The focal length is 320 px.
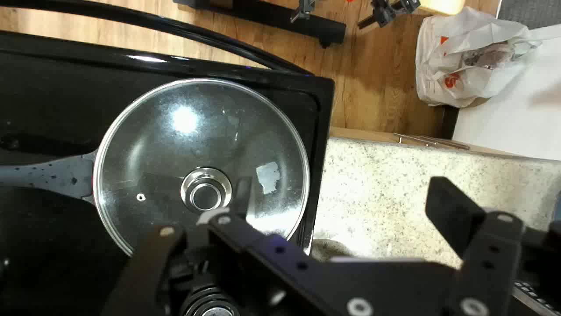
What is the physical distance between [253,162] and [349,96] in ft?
3.332

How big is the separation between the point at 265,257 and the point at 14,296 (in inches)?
21.80

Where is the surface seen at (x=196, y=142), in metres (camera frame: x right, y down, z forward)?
(-0.111, -0.020, 0.414)

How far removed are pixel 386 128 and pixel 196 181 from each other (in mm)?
1183

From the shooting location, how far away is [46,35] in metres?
1.097

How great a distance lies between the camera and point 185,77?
0.437 meters

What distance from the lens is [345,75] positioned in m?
1.330

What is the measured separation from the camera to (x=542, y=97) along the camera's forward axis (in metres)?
1.028

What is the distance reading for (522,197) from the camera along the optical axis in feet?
2.153

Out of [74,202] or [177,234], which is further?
[74,202]

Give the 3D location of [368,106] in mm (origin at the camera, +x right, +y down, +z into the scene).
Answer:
(369, -222, 1377)

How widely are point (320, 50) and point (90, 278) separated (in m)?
1.109

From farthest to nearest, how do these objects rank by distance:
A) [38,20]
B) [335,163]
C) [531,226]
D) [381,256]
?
[38,20], [531,226], [381,256], [335,163]

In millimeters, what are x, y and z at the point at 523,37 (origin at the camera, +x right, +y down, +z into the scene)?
(754, -380, 1010)

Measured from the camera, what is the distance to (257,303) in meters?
0.099

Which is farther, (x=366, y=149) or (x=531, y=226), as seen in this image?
(x=531, y=226)

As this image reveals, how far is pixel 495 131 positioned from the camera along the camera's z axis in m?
1.197

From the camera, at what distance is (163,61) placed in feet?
1.395

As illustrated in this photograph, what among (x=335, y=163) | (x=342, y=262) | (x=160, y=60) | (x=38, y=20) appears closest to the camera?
(x=342, y=262)

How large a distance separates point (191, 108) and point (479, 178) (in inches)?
21.93

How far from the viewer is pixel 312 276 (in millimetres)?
82

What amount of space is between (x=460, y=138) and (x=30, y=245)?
1.442m

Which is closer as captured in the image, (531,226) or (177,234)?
(177,234)
